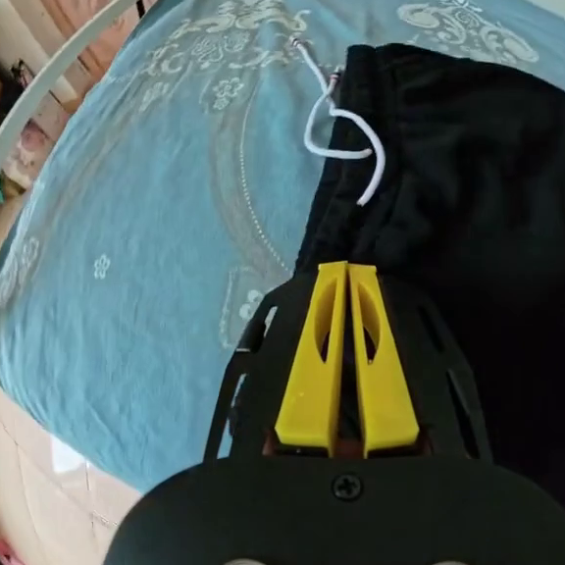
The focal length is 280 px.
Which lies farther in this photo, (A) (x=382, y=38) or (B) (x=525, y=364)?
(A) (x=382, y=38)

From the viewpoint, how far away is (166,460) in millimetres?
191

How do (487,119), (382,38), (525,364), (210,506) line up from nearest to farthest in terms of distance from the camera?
(210,506) < (525,364) < (487,119) < (382,38)

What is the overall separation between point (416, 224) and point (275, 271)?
109mm

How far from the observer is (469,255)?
0.171m

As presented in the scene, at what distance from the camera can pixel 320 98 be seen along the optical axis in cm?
24.5

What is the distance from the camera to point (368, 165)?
195 millimetres

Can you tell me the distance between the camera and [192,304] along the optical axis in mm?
217

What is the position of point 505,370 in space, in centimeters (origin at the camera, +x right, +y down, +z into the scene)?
(15.1, 6.3, 14.3)

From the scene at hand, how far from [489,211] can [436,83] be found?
14.6 cm

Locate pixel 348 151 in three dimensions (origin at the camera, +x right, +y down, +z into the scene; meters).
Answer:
(0.050, -0.107, 0.205)

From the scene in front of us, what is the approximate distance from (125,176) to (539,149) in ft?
1.442

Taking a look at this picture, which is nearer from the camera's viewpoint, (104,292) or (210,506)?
(210,506)

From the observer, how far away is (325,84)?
24.8 cm

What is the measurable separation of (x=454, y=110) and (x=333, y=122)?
11.9 centimetres

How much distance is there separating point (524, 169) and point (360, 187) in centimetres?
16.5

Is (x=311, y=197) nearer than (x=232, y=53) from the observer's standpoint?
Yes

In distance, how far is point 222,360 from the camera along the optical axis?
20.1cm

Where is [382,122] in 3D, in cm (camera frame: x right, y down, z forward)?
(7.9, -13.9, 20.3)

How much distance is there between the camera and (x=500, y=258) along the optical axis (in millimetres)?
163

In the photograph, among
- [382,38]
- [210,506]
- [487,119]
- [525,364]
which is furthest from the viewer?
[382,38]

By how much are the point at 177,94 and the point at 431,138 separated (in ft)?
0.989

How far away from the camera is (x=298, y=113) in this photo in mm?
247
